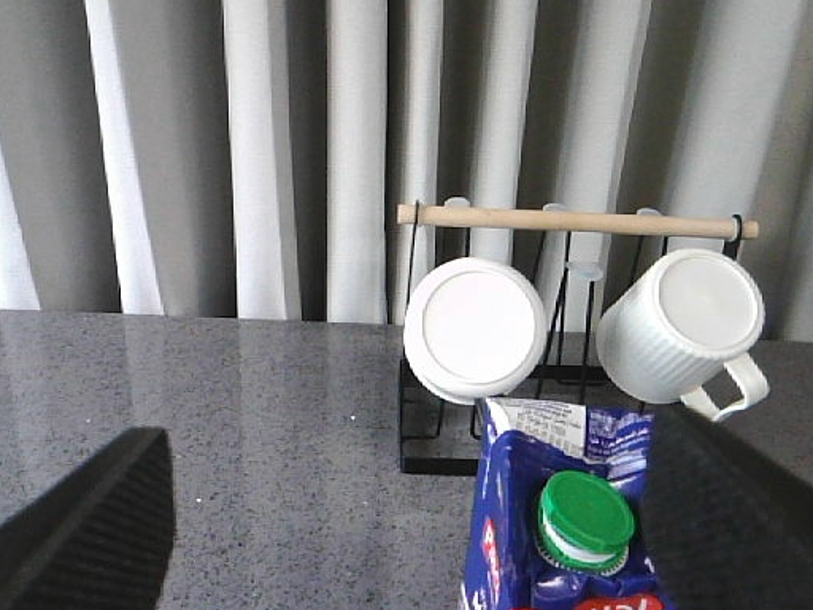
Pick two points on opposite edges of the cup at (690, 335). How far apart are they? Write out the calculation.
True span ≈ 10.9 cm
Endpoints: (597, 341), (759, 331)
Span in the image = √((759 − 597)² + (341 − 331)²) = 162 px
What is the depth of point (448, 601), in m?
0.452
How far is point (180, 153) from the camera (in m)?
0.668
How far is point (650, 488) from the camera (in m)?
0.106
